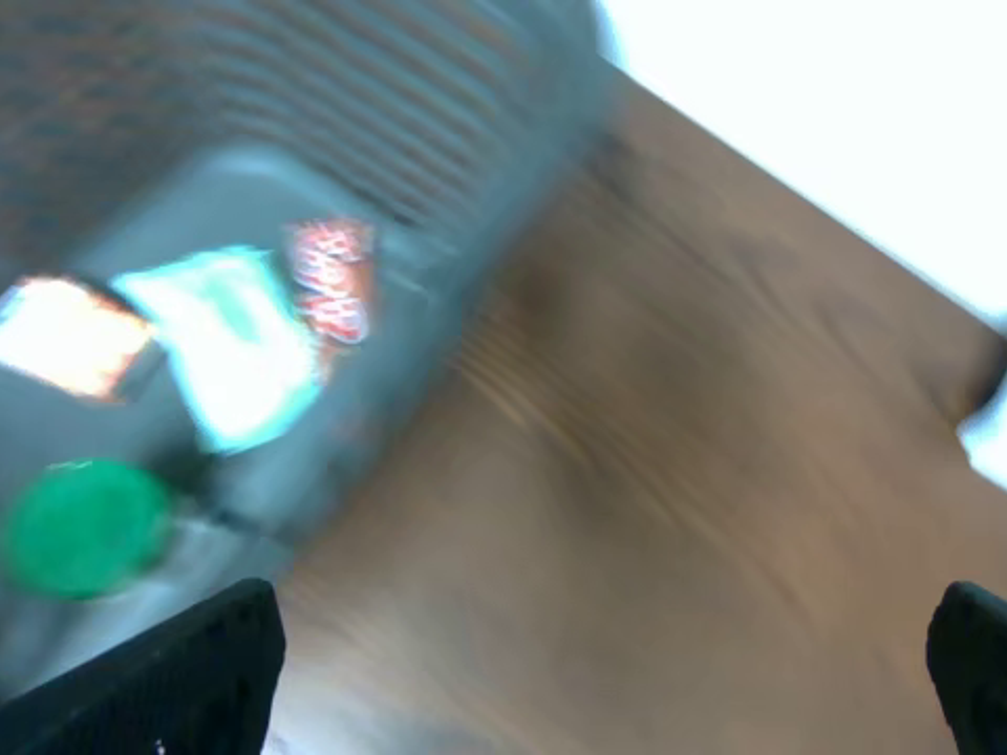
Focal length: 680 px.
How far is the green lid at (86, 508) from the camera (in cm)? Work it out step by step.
True size ≈ 6.3 cm
Endpoints: (86, 462), (86, 596)
Size in the image = 596 - 462 = 134 px
Distance = focal length × true size / size in the image = 680 × 6.3 / 134 = 32.0 cm
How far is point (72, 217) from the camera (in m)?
0.409
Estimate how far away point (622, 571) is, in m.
0.487
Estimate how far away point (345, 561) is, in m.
0.447
